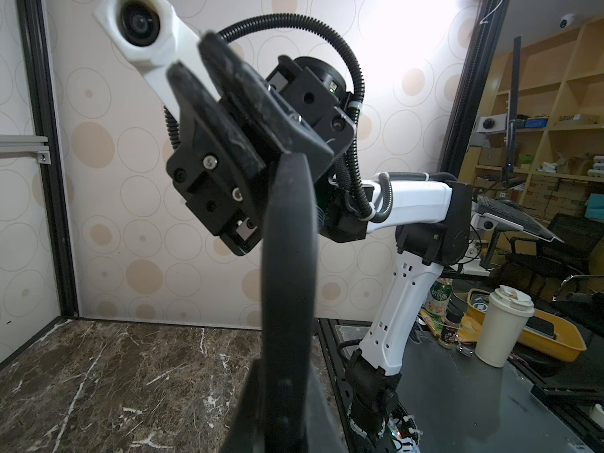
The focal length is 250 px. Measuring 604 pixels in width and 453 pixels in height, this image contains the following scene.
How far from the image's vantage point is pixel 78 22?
523mm

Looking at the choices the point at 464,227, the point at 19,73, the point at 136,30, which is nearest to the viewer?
the point at 136,30

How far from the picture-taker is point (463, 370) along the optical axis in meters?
0.711

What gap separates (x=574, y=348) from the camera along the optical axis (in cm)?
99.8

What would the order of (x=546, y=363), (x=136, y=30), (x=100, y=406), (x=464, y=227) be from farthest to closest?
1. (x=546, y=363)
2. (x=100, y=406)
3. (x=464, y=227)
4. (x=136, y=30)

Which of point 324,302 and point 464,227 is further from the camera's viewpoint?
point 324,302

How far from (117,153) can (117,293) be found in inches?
14.90

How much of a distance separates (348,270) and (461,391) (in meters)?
0.371

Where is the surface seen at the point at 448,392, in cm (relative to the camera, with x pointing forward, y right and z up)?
(63.1, 34.0, -36.6)

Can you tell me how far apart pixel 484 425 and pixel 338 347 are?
32.3 centimetres

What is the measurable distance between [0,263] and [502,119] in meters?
1.178

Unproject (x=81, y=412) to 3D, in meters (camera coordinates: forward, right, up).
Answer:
(0.429, -0.407, -0.320)

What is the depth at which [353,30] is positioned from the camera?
1.996 ft

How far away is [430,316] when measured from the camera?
902 millimetres

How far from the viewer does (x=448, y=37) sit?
0.642 metres

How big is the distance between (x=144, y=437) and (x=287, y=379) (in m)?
0.552

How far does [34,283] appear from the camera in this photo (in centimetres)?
57.0

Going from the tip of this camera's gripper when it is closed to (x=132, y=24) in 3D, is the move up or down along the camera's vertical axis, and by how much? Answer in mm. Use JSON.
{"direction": "up", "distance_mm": 154}

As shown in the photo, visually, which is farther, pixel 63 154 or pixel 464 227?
pixel 63 154

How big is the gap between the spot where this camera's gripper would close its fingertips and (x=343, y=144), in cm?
10.3

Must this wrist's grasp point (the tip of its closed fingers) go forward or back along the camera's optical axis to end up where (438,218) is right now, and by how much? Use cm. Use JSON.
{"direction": "forward", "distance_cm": 29.2}

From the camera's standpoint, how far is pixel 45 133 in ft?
1.790

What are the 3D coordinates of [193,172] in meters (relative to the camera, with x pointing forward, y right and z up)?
(0.142, -0.063, 0.029)

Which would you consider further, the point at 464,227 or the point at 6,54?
the point at 6,54

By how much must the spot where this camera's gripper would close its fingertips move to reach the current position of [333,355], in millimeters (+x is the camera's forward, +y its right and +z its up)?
(580, 87, -264)

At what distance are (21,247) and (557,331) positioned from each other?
1819 millimetres

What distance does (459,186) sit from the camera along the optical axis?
0.392m
